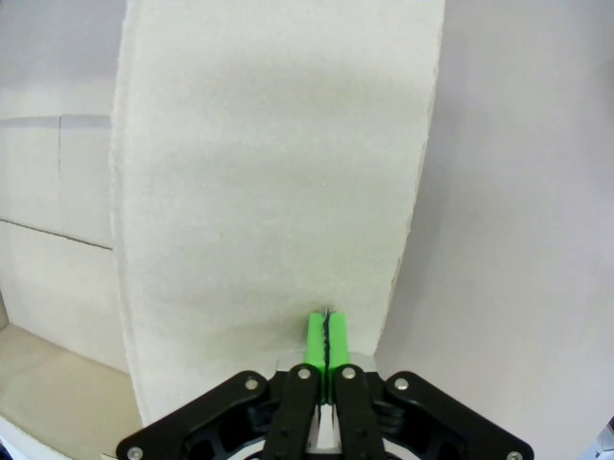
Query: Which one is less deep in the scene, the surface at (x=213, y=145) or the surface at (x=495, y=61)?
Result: the surface at (x=213, y=145)
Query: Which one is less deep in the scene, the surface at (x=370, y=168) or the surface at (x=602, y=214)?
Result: the surface at (x=370, y=168)
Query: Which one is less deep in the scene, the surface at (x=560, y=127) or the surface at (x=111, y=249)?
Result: the surface at (x=560, y=127)
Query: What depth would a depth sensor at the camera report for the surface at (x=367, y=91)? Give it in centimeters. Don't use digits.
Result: eleven centimetres
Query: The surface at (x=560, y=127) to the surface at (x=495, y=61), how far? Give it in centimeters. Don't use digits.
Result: six centimetres
